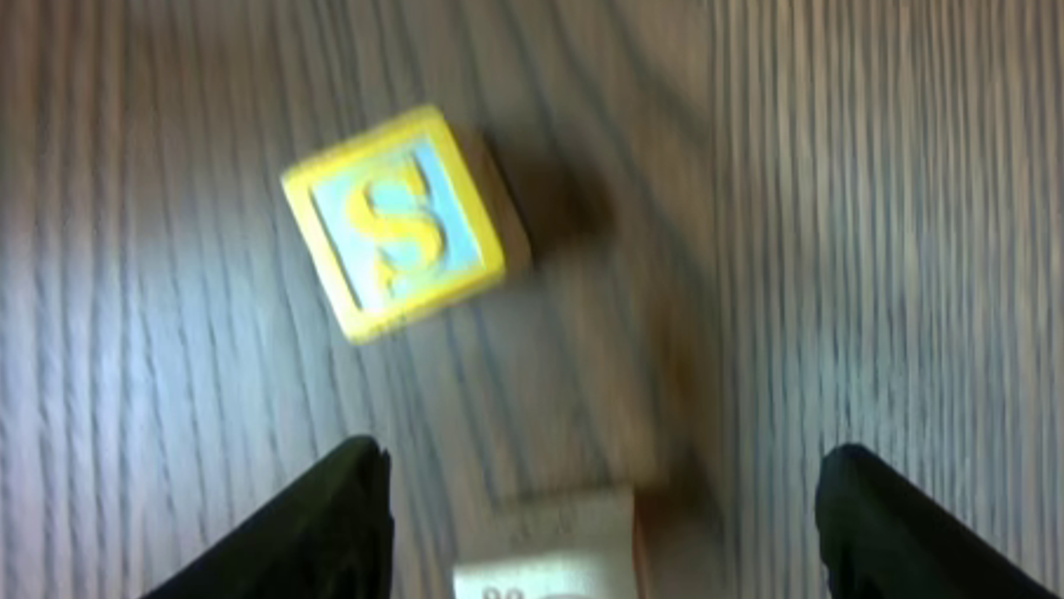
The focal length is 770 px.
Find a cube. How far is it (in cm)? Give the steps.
Location: (400, 200)
Endpoints: (368, 132), (443, 304)
Size in pixels = sqrt((443 - 368)^2 + (304 - 132)^2) = 188 px
Real size: about 3.1 cm
Distance from the camera = focal length * real size / size in pixels = 770 * 3.1 / 188 = 12.7 cm
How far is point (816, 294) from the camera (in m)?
0.154
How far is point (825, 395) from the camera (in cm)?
15.3
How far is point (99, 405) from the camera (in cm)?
15.6
